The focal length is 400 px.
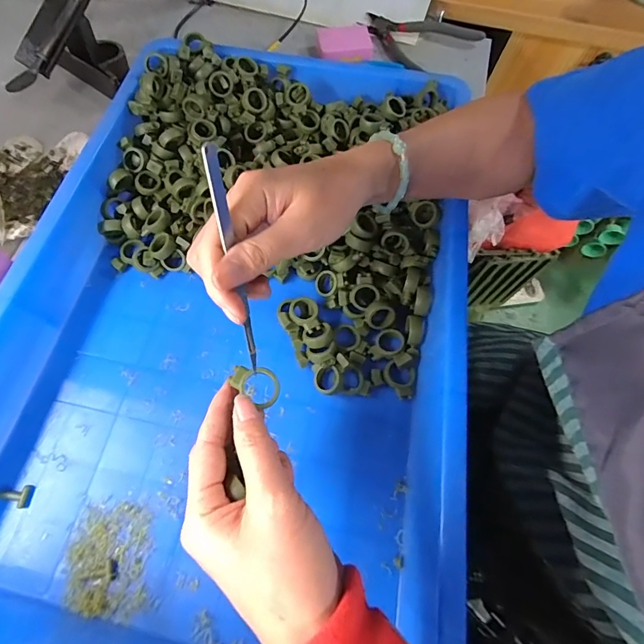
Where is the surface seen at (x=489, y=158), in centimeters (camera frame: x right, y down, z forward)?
(13.2, -13.3, 32.2)

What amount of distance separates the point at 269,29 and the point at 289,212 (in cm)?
52.6

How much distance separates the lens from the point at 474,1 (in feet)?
2.012

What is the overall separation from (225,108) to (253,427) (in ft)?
1.122

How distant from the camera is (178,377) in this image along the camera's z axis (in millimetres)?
361

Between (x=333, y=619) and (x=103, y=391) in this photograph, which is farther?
(x=103, y=391)

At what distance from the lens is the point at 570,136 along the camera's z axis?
0.298m

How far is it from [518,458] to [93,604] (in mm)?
346

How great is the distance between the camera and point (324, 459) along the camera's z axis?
35.5 cm

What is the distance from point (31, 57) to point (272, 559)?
57.7 cm

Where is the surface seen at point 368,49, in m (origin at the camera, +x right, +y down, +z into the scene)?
(0.064, -0.389, 0.533)

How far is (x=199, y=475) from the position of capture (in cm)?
23.7

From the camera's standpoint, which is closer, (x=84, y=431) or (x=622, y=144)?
(x=622, y=144)

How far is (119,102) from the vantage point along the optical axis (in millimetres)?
393

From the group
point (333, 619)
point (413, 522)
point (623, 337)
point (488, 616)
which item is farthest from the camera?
point (488, 616)

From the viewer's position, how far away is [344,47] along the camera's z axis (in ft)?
1.709

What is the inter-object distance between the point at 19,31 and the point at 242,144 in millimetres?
539

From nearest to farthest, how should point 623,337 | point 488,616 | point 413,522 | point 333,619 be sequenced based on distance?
1. point 333,619
2. point 623,337
3. point 413,522
4. point 488,616

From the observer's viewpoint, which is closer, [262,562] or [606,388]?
[262,562]

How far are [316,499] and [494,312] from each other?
1.058m

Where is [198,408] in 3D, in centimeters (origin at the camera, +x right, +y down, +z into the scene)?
(-11.1, 7.3, 35.6)

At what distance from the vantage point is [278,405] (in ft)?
1.187

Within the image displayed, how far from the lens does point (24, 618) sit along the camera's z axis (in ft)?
0.914
